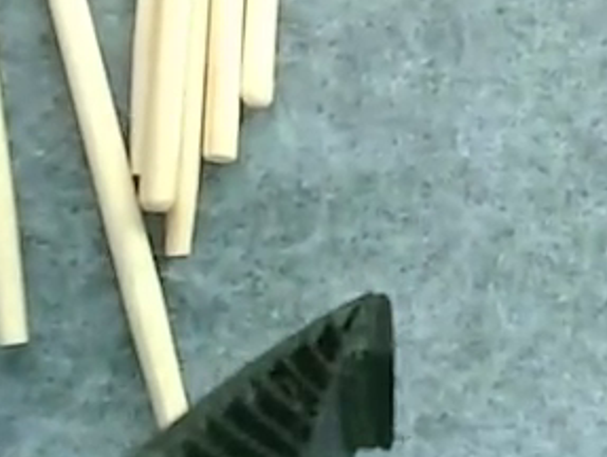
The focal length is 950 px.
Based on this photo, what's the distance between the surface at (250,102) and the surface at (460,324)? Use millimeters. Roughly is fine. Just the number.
51

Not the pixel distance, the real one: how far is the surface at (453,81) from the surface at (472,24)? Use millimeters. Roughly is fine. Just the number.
12

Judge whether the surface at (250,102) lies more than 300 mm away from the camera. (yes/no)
No.

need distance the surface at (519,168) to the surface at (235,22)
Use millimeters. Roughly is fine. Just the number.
55

